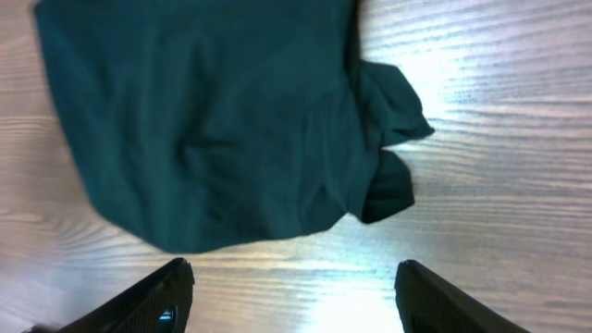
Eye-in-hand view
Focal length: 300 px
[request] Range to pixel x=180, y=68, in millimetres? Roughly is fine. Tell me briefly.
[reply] Roughly 322 mm.
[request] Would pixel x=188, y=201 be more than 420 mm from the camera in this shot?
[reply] No.
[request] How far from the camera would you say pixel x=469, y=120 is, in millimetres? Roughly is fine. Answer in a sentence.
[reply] Its depth is about 253 mm.
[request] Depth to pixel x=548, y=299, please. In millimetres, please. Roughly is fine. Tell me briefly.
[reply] Depth: 246 mm.
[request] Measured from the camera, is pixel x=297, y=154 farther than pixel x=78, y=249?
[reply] No.
